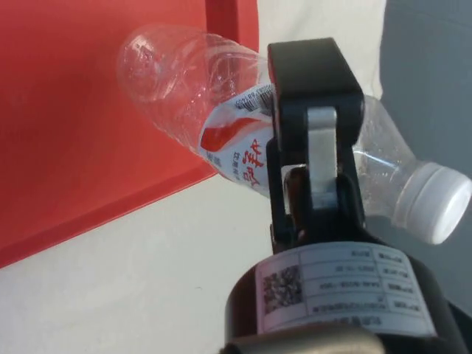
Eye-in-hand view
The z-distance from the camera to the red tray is 0.37 m.
